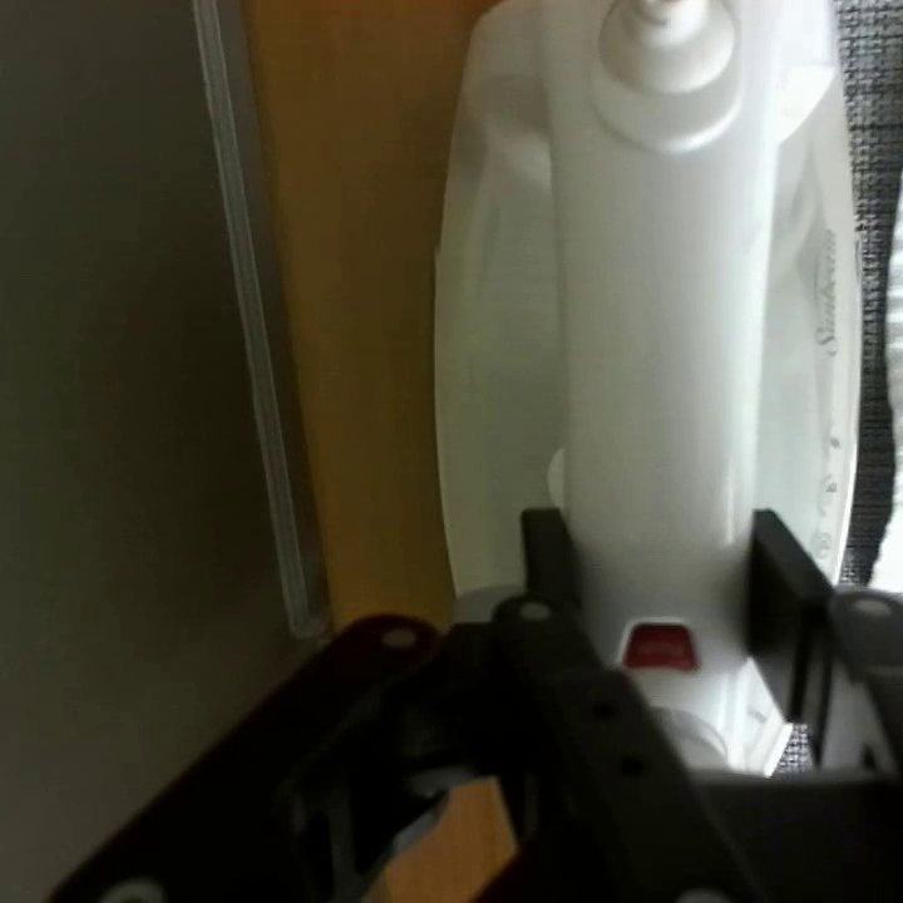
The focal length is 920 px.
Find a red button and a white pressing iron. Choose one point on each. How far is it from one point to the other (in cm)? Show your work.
Red button: pixel (662, 641), depth ≈ 15.3 cm
White pressing iron: pixel (651, 292), depth ≈ 14.1 cm
Difference across the image ≈ 5.6 cm
Depth difference = 15.3 − 14.1 = 1.2 cm
Straight-line distance = √(difference across the image² + depth difference²) = √(5.6² + 1.2²) = 5.7 cm
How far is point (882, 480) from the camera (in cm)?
26.9
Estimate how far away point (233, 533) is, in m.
0.795
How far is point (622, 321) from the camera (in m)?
0.144
